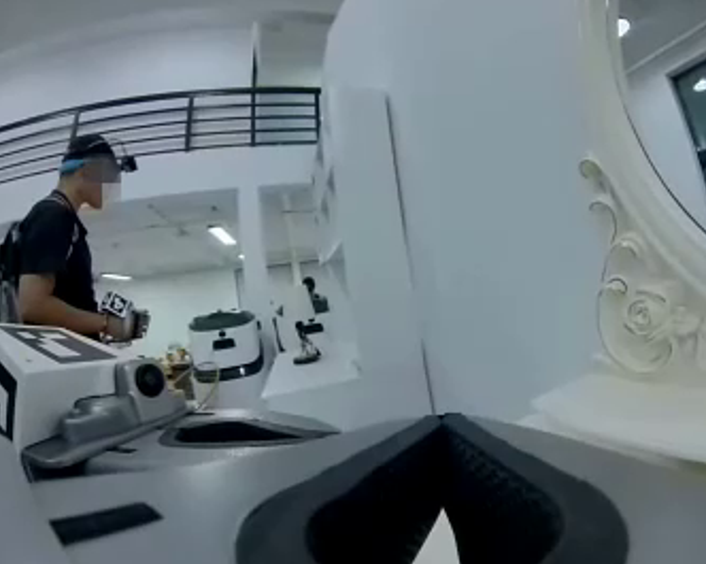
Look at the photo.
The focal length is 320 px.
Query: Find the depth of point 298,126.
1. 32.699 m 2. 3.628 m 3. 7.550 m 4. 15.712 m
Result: 2
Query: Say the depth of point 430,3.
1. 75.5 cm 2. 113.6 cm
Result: 1
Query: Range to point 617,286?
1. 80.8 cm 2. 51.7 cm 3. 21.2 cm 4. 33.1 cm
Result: 4
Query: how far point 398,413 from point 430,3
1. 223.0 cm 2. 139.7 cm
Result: 2
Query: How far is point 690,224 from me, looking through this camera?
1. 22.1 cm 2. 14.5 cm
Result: 1
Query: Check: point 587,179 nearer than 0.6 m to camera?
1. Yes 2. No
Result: 1
